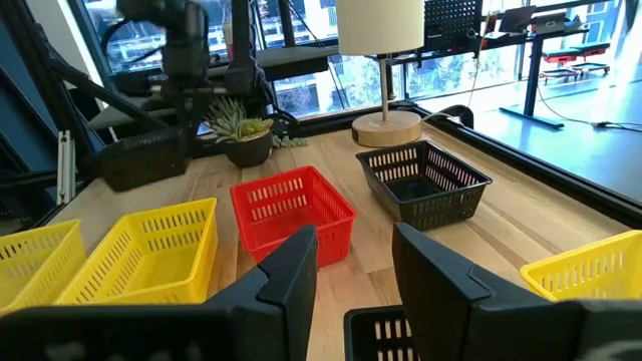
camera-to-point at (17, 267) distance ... 38 centimeters
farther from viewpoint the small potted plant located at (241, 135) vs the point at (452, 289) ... The small potted plant located at (241, 135)
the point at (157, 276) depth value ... 37 centimeters
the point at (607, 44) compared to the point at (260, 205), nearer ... The point at (260, 205)
